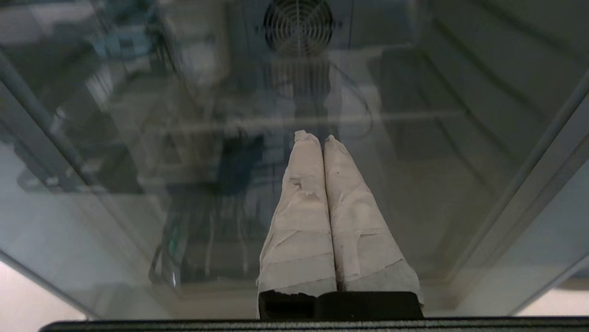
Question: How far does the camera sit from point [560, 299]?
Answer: The camera is 34.4 cm from point [560, 299].

